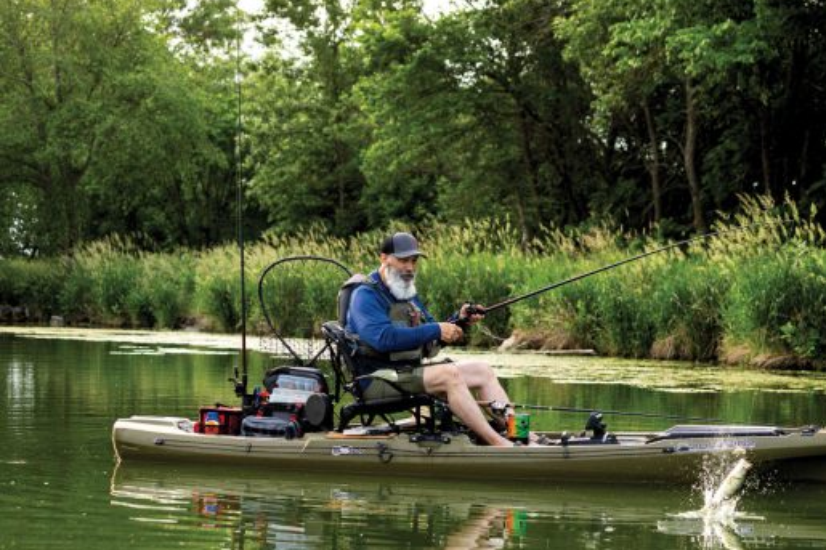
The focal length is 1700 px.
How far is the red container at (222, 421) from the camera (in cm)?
1078.9
